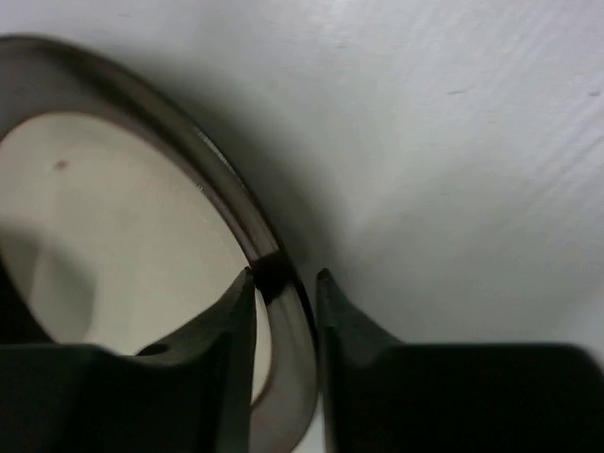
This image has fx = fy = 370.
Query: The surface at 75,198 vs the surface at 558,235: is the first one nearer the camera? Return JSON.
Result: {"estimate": false}
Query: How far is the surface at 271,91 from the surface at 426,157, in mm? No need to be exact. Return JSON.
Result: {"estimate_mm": 58}
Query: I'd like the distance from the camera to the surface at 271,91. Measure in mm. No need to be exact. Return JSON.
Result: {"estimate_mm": 132}
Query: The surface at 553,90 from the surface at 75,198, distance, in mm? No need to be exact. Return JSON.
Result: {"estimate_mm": 190}
